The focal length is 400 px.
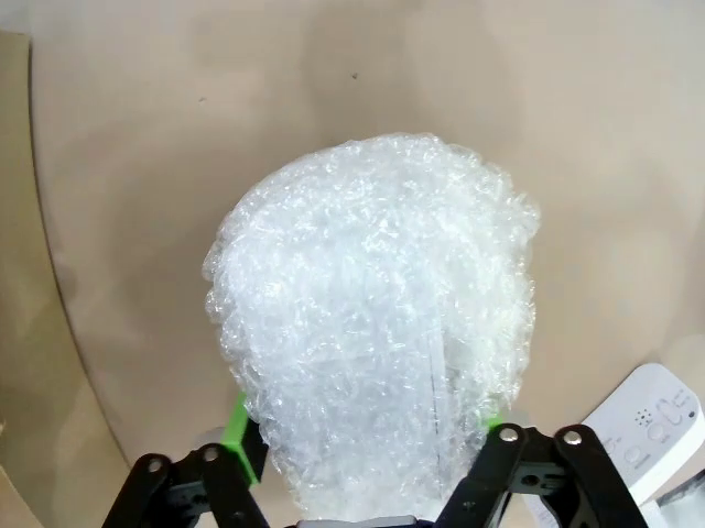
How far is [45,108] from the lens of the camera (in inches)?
4.69

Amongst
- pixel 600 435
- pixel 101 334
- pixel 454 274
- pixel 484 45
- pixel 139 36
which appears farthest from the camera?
pixel 600 435

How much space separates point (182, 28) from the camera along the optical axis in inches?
4.72

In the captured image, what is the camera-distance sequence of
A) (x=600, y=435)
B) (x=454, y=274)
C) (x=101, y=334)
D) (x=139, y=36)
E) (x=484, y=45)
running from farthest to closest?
(x=600, y=435) > (x=101, y=334) > (x=484, y=45) > (x=139, y=36) > (x=454, y=274)

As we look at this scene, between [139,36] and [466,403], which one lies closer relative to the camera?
[466,403]

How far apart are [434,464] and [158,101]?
155 millimetres

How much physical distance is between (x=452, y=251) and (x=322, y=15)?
0.341 feet

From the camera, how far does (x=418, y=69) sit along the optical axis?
0.140 m

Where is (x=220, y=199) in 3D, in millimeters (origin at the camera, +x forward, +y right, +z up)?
(149, -52, 28)

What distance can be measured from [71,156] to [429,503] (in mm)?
184

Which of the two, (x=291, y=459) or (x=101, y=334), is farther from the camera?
(x=101, y=334)

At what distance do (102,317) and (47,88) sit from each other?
0.346 feet

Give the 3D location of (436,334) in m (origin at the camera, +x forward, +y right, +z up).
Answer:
(0.090, 0.019, -0.015)

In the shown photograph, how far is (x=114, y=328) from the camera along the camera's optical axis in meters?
0.162

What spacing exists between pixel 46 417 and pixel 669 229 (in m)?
0.338

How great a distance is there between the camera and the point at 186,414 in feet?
0.611

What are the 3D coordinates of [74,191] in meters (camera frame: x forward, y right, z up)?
(0.135, -0.117, 0.033)

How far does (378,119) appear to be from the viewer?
146 millimetres

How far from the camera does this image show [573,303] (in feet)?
0.646

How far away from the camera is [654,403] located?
0.660 ft

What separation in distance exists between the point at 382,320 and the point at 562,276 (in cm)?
14.3

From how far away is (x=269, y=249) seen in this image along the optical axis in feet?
0.287

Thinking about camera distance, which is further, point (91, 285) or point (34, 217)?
point (91, 285)
